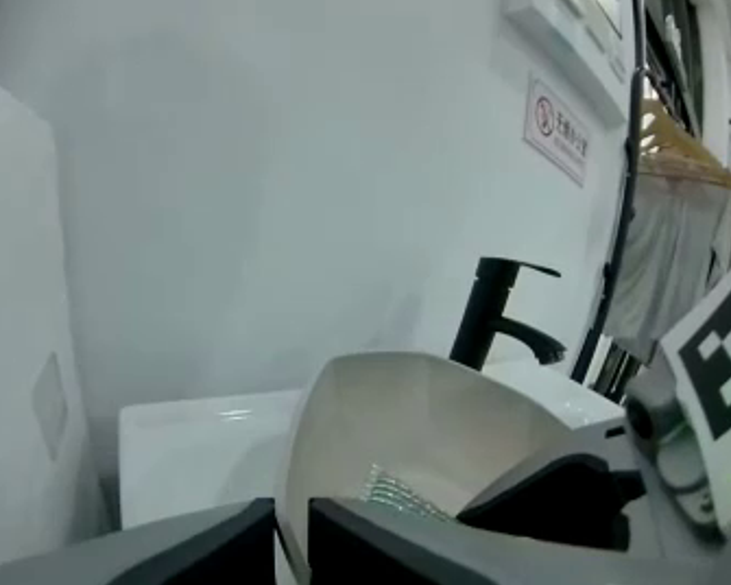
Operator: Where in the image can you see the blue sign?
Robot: not in this picture
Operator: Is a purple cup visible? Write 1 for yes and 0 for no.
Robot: 0
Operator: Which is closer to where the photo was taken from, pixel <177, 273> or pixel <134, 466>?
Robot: pixel <134, 466>
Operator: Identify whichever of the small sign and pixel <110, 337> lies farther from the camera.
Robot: the small sign
